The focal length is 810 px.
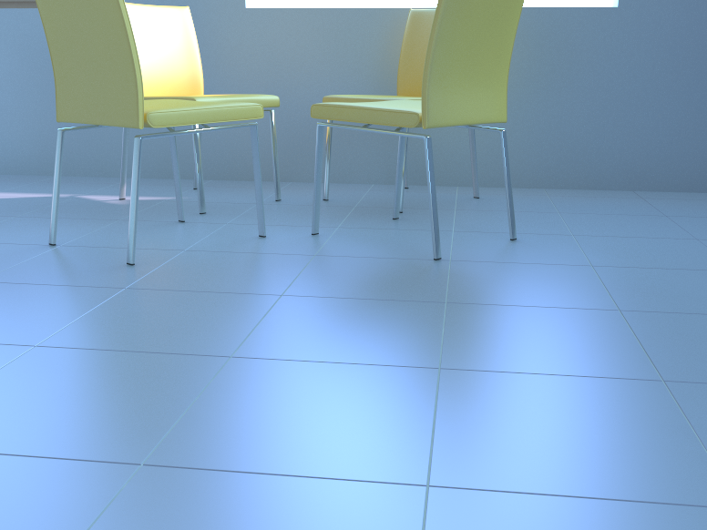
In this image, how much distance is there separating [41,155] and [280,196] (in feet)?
4.27

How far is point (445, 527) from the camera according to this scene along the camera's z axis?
0.86m

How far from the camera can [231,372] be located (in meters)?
1.30

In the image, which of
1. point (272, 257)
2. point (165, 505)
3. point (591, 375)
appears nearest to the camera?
point (165, 505)

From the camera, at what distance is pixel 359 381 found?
127 centimetres

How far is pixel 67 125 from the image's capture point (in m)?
3.55

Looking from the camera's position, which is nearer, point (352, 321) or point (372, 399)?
point (372, 399)

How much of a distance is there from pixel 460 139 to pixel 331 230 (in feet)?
3.62

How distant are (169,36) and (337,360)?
2019mm

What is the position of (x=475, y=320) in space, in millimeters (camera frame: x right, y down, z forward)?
(238, 108, 1581)

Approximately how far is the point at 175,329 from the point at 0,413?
418mm

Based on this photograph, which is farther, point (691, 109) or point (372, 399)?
point (691, 109)

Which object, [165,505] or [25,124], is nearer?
[165,505]

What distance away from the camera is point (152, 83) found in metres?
2.93

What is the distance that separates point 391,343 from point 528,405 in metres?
0.33

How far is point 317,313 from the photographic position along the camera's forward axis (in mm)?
1614

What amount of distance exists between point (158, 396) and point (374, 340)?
42 cm

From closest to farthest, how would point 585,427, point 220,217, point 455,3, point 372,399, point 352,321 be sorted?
point 585,427, point 372,399, point 352,321, point 455,3, point 220,217

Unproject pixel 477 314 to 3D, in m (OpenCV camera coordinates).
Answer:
(0.25, 0.10, 1.62)

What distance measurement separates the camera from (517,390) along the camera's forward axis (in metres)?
1.24

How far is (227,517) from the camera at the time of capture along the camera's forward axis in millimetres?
880

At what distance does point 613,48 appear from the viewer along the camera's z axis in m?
3.16

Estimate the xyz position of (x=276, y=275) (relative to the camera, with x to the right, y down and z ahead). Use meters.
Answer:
(-0.18, 0.02, 1.91)
